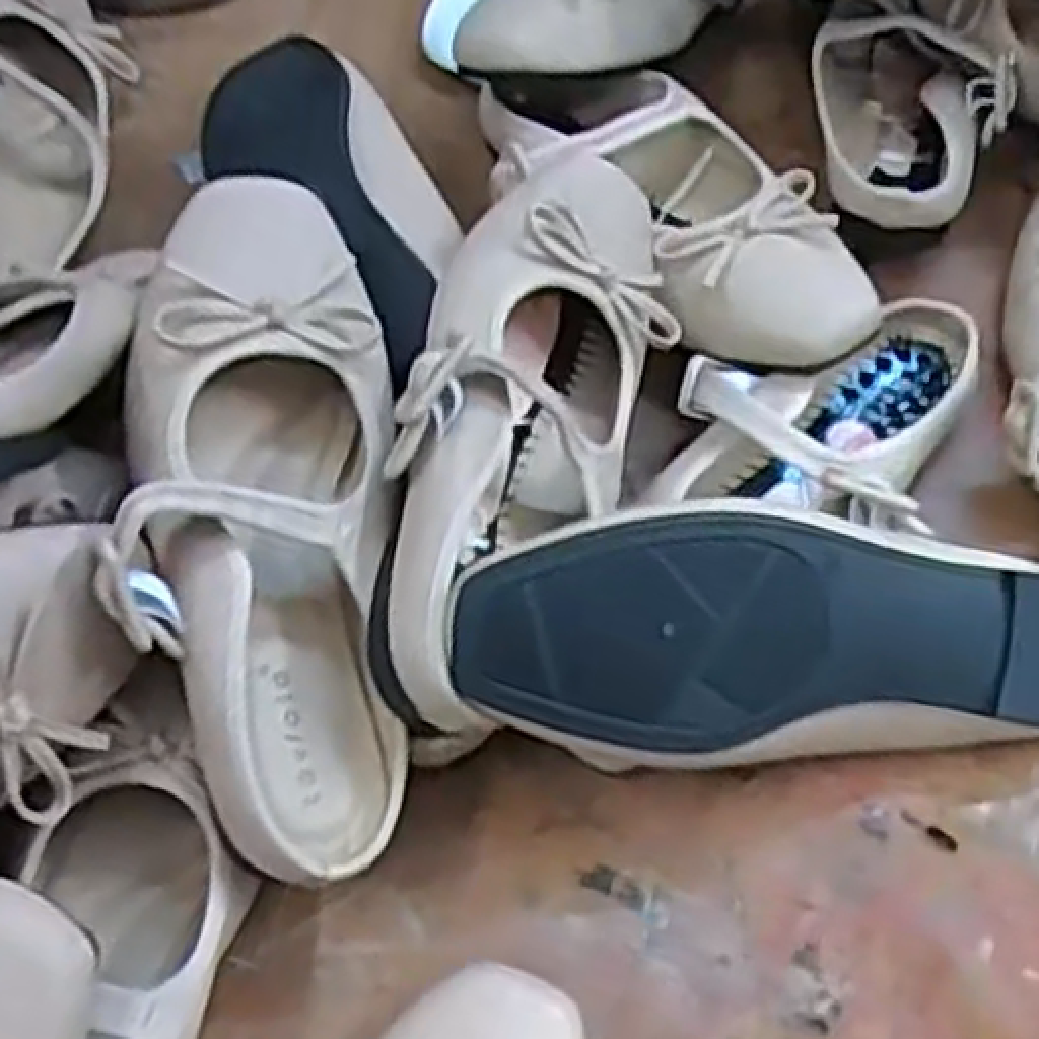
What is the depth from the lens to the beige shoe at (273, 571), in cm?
41.8
